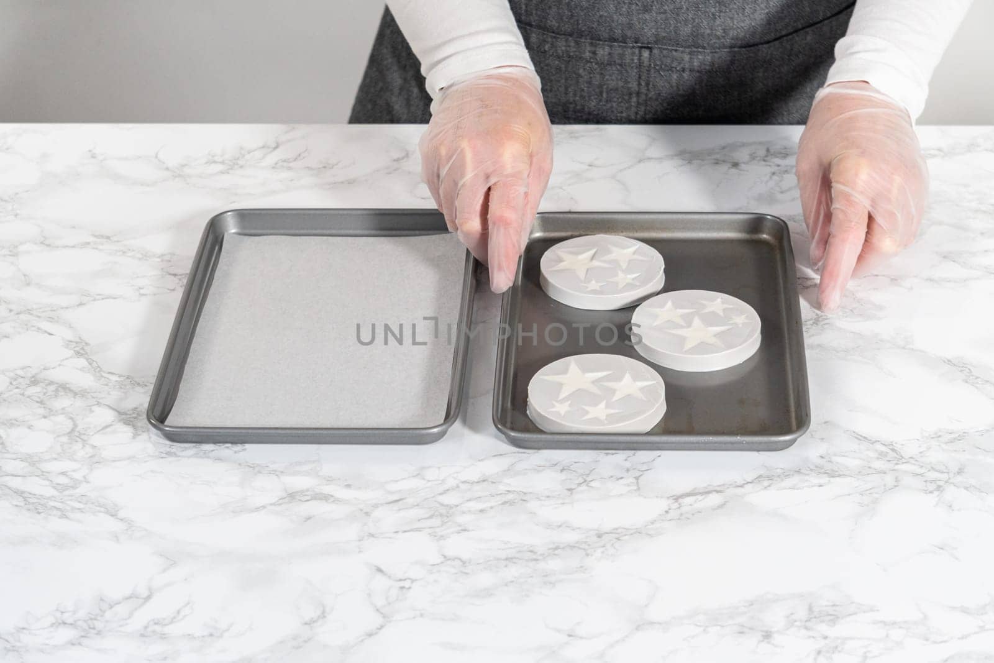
Input: Which is more close to camera, the spot at (404,150) or the white fondant disc at (596,396)?
Output: The white fondant disc at (596,396)
Input: How far off is the white parchment paper from whoever took this picture? A rough figure will do.
Output: 112 cm
Input: Which is farther out, the spot at (982,283) or the spot at (756,49)?
Output: The spot at (756,49)
Input: Estimate depth: the disposable latex glove at (859,184). A rough figure will do.
Output: 113 cm
Input: What distance is the shirt cuff at (475,66) from the camera at? A rough figure will do.
Output: 124 cm
Input: I'd like the distance from the camera to the spot at (920,46). A rough figure will do.
Output: 122 cm
